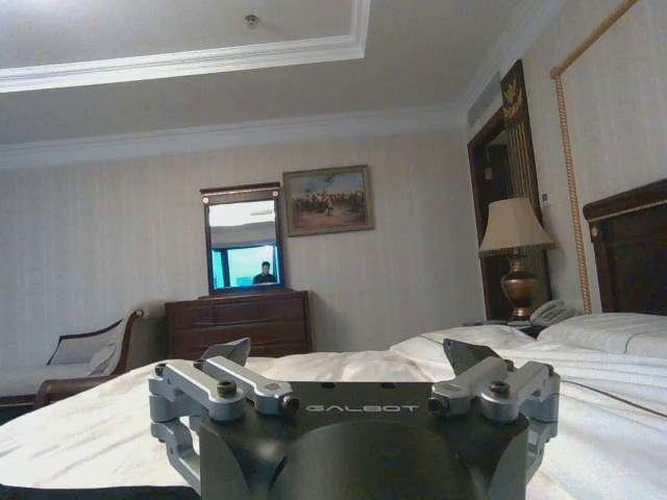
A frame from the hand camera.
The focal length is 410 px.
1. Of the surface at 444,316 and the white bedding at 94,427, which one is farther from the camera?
The surface at 444,316
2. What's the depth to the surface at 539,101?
2.44 m
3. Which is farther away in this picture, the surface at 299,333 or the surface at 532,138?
The surface at 299,333
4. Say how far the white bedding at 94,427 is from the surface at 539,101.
2.70 m
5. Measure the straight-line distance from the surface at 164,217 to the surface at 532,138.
3.10 m
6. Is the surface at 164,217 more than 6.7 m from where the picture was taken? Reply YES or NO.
NO
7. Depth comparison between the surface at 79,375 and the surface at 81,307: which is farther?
The surface at 81,307
